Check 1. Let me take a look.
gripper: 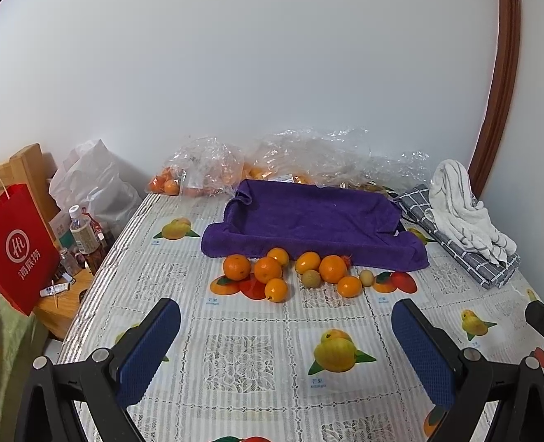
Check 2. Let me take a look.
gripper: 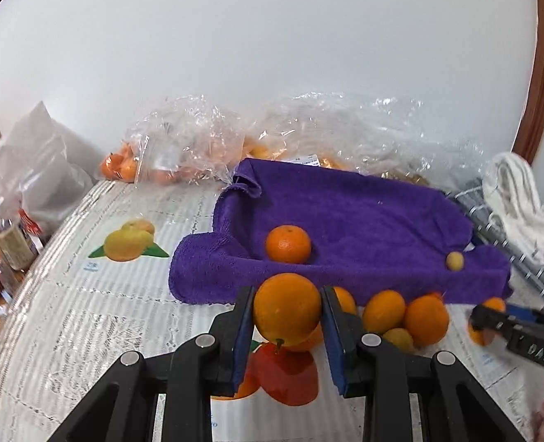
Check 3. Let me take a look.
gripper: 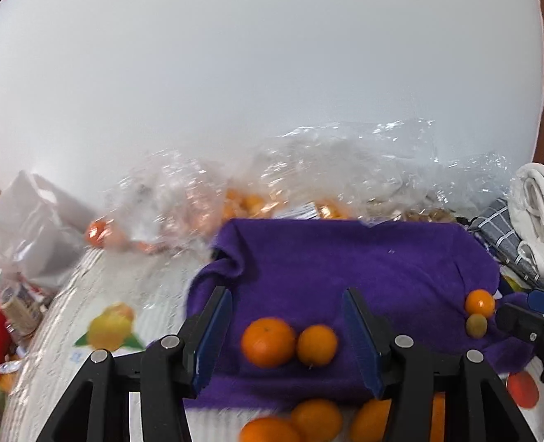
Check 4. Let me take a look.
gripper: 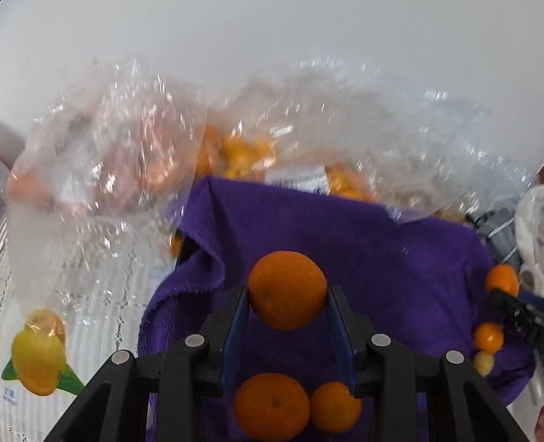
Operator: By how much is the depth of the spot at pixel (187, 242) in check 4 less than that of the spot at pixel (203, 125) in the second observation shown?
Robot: 17.8 centimeters
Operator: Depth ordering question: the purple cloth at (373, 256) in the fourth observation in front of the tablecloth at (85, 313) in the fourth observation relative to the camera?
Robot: No
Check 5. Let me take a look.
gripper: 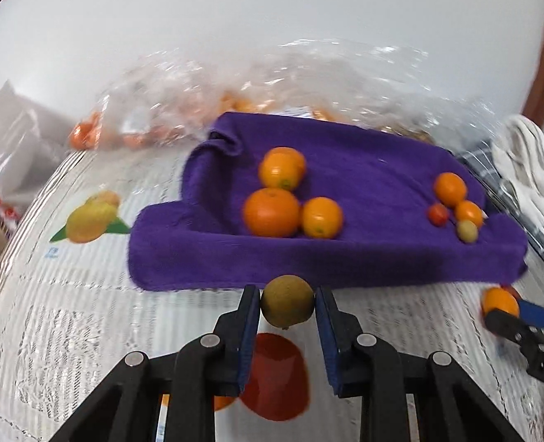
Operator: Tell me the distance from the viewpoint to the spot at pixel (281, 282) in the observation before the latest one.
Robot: 10.9 centimeters
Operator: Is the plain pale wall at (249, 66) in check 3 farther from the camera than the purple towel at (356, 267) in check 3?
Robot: Yes
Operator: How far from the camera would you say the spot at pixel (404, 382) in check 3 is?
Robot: 5.2 centimeters
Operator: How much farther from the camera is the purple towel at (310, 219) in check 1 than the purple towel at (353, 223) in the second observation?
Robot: 19.8 centimeters
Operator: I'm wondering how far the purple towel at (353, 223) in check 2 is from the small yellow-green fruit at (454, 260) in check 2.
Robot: 13.6 centimeters
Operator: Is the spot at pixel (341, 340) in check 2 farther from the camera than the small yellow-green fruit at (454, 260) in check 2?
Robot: No
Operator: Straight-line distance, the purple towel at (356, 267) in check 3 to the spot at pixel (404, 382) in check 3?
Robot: 23.0 centimeters
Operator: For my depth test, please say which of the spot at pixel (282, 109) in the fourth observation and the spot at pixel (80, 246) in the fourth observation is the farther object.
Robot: The spot at pixel (282, 109) in the fourth observation
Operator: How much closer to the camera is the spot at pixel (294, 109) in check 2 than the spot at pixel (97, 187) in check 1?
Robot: 11.7 centimeters
